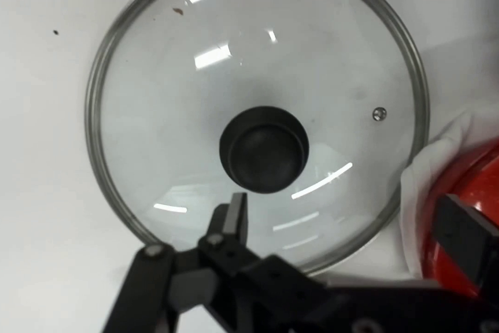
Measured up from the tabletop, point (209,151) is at 0.0cm.
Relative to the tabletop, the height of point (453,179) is 6.7cm.
